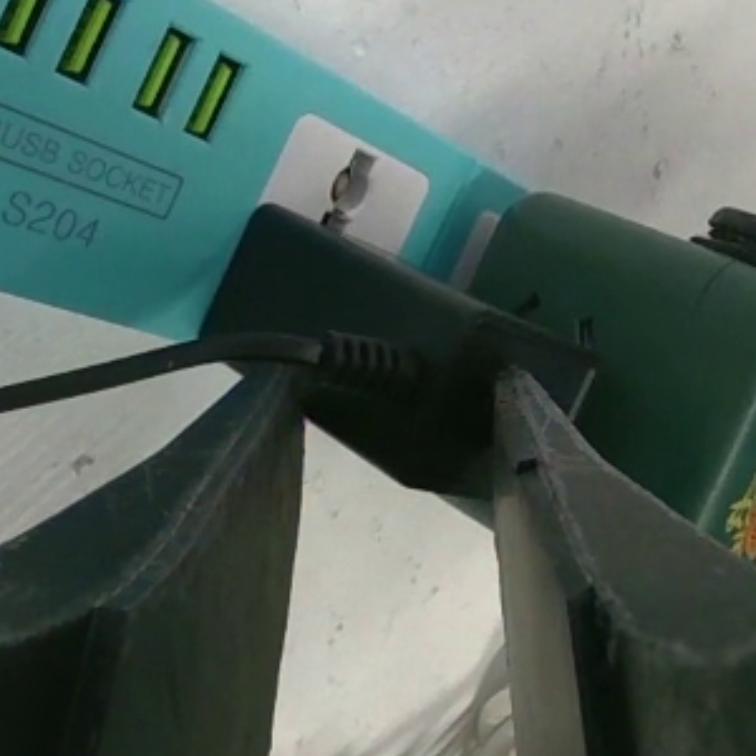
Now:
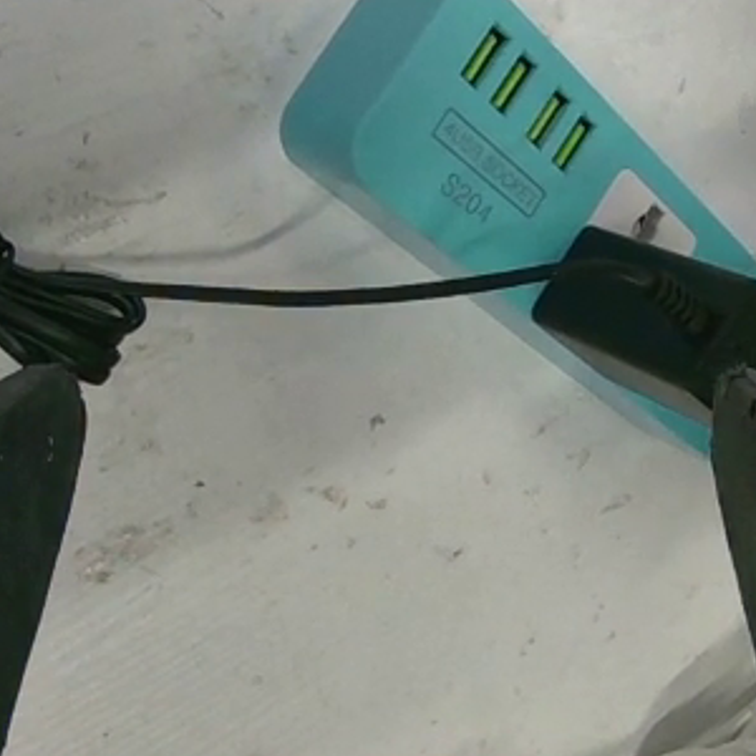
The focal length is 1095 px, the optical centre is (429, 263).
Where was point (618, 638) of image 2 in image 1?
[442, 591]
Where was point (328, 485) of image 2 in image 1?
hidden
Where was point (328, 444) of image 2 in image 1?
[19, 509]
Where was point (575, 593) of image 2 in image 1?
[384, 564]
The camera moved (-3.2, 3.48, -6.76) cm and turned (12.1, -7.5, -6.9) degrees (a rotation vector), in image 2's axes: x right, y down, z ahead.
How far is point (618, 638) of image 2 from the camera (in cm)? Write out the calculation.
In image 1: (442, 591)
Lens distortion: small
Corrected for the turn = (442, 591) rotated by (-12.1, 7.5, 6.9) degrees = (536, 876)
Shift in y = 876 - 638 = 238 px
Pixels from centre = 876 - 263 = 613 px
Depth = (focal length * move down - pixels from centre * move ahead) / shift = (1095 * 3.48 - 613 * (-6.76)) / 238 = (3810.6 - (-4143.88)) / 238 = 7954.48 / 238 = 33.4 cm
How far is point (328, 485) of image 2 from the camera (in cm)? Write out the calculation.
In image 1: hidden, so can't triangulate
Estimated depth: about 26.2 cm
